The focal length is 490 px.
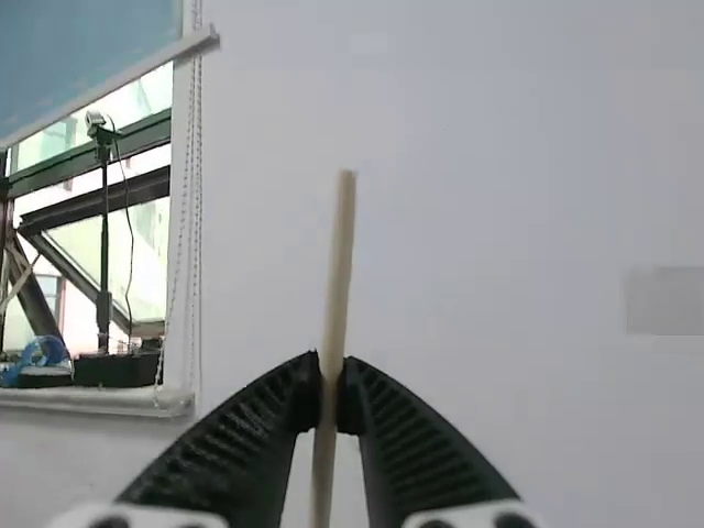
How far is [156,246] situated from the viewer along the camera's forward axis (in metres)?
0.829

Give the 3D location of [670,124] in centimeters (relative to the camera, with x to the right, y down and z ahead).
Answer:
(24.1, -11.0, 39.0)

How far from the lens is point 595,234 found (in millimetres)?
410

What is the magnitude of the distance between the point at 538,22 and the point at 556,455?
383 millimetres

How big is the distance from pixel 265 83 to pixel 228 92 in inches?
2.57

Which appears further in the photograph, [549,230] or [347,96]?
[347,96]

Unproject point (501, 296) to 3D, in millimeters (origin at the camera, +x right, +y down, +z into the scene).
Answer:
(124, 29, 447)

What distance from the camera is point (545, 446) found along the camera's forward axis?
1.379ft

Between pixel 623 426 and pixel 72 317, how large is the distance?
97.1 cm

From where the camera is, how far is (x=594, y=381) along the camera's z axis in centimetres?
40.4

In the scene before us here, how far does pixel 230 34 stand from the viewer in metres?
0.665

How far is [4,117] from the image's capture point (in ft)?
3.351

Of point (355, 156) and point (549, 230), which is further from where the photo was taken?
point (355, 156)

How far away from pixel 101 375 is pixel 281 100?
0.500 metres

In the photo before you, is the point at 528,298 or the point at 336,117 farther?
the point at 336,117

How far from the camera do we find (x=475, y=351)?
1.494 ft

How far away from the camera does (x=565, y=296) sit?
419 mm
